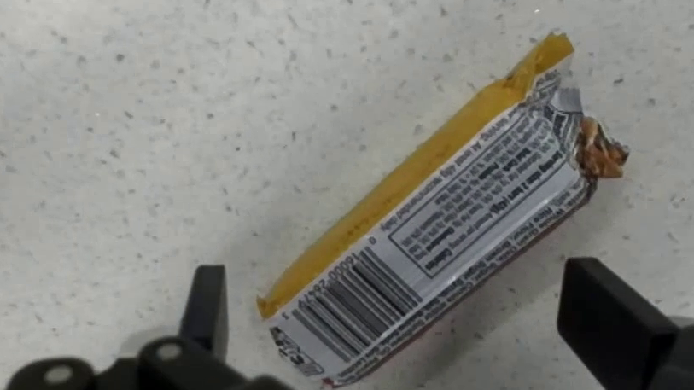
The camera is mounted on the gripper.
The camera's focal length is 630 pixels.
Quick check: how far is the silver label at (x=434, y=215) from the spot at (x=280, y=130)? (in cm) No need to be exact. Use a full sentence.
A string stretched from the silver label at (x=434, y=215) to the spot at (x=280, y=130) would measure 6 cm.
depth from camera for the silver label at (x=434, y=215)
(in cm) No need to be exact. Use a full sentence.
As far as I can tell, the silver label at (x=434, y=215) is 18 cm from the camera.
From the camera, how far is the spot at (x=280, y=130)? (in cm) No need to be exact. Use a full sentence.
The estimated depth of the spot at (x=280, y=130) from the camera is 20 cm.
Determine whether the spot at (x=594, y=295) is positioned farther from the camera than the spot at (x=628, y=110). (Y/N)
N.
